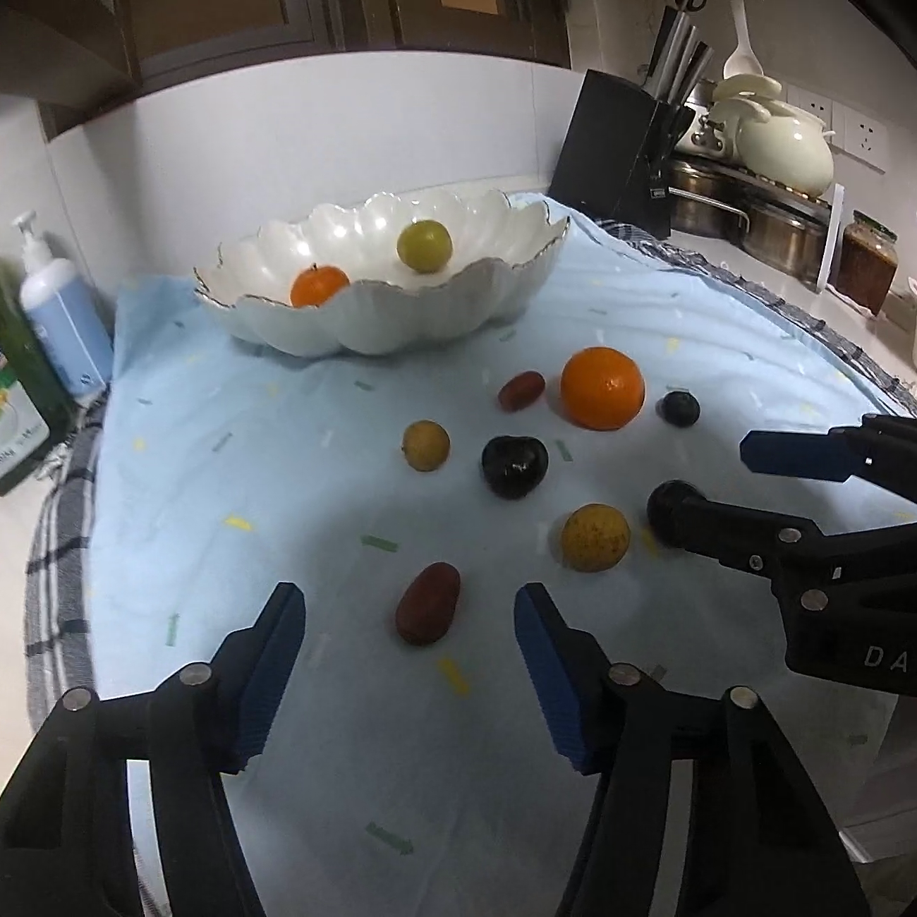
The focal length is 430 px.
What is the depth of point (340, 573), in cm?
16.7
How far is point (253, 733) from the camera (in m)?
0.069
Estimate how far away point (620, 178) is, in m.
0.388
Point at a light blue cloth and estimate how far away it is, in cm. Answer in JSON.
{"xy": [251, 469], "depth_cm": 21.1}
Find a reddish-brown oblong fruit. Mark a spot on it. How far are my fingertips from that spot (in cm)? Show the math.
Where the fingertips would meet: at (407, 592), depth ≈ 13.1 cm
Reddish-brown oblong fruit: at (423, 616), depth ≈ 14.1 cm
Ahead = object depth − fingertip depth = 14.1 − 13.1 = 1.0 cm
Right of the fingertips ≈ 0.5 cm
Down from the fingertips ≈ 1.1 cm
Distance = √(ahead² + right² + down²) = √(1.0² + 0.5² + 1.1²) = 1.6 cm
